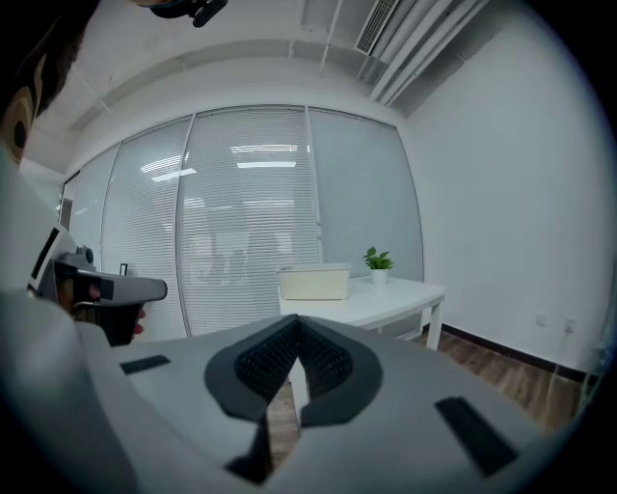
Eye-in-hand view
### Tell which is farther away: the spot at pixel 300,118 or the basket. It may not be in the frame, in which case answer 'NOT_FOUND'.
the spot at pixel 300,118

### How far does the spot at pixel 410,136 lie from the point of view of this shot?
126.3 centimetres

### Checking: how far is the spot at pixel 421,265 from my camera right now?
121.7 centimetres

